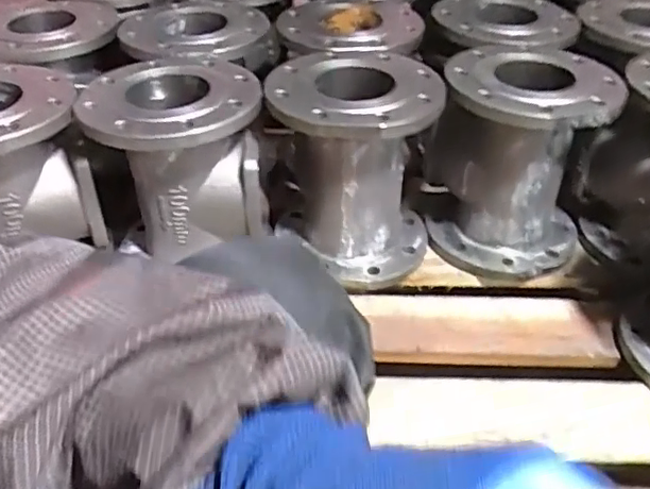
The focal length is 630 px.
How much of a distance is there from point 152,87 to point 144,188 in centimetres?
12.1

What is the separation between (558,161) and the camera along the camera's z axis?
78.8 centimetres

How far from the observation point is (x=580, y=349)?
2.404 ft

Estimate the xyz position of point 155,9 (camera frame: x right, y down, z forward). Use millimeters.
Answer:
(-250, -347, 922)

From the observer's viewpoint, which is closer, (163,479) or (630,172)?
(163,479)

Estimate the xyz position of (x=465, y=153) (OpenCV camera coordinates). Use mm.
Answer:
(185, -120, 824)

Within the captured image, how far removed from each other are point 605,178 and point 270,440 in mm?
769

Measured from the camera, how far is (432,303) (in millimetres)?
803

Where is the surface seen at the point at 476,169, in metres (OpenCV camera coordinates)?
(0.202, -0.100, 0.835)

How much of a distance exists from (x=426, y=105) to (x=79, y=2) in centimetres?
59.6

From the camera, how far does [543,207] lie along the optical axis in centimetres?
83.9

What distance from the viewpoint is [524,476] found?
0.590 ft

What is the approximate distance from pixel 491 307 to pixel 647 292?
0.615 feet

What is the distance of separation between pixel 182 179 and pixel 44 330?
49.5cm

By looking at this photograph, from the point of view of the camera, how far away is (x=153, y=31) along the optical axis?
85.5 centimetres

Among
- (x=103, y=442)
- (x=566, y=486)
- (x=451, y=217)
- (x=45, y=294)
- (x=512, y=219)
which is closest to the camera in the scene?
(x=566, y=486)

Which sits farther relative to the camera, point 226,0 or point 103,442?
point 226,0

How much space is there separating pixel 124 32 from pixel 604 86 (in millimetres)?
608

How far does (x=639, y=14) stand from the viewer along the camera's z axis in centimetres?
85.7

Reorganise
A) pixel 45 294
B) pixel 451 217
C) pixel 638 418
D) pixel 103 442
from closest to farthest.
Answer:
pixel 103 442
pixel 45 294
pixel 638 418
pixel 451 217

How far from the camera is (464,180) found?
86.8 centimetres

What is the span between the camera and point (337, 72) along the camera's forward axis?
75.8cm
